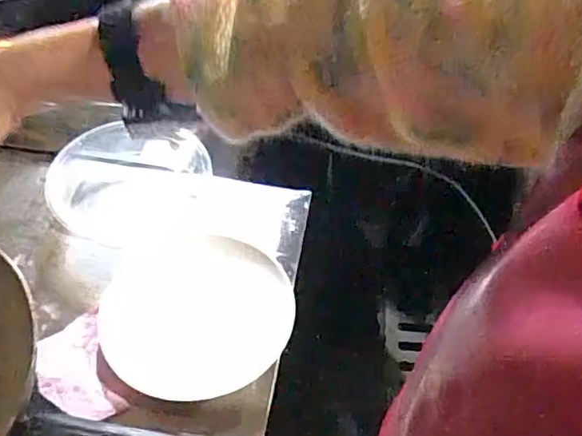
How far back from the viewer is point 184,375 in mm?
638

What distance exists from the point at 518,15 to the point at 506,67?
0.092 feet

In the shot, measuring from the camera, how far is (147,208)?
0.82 metres

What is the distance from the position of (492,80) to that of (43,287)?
23.63 inches

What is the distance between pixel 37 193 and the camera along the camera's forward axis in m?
0.83

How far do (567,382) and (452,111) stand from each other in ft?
0.58

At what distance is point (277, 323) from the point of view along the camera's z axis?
2.241ft

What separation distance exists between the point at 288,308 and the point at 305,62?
1.326 ft

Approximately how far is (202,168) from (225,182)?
0.131 ft

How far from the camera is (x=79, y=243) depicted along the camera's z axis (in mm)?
763

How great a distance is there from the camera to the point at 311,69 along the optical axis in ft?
1.16

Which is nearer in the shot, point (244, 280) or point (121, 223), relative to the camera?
point (244, 280)

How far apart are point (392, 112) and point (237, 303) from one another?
1.363ft

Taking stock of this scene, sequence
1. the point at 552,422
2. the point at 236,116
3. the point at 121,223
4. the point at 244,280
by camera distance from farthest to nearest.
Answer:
the point at 121,223 > the point at 244,280 > the point at 236,116 > the point at 552,422

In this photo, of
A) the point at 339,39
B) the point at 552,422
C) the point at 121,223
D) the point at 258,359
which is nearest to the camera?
the point at 552,422

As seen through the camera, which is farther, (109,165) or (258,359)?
(109,165)

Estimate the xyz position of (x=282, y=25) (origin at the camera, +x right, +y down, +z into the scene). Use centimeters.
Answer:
(-0.5, -11.3, 34.4)

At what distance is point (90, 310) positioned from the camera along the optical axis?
699mm

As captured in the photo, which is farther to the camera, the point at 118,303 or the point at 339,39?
the point at 118,303

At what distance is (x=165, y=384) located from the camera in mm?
629

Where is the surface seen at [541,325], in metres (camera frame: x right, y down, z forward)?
(0.091, 0.039, 0.209)

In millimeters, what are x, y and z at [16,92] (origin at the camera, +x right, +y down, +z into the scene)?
(-185, -85, 409)

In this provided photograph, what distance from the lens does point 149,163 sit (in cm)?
86.3
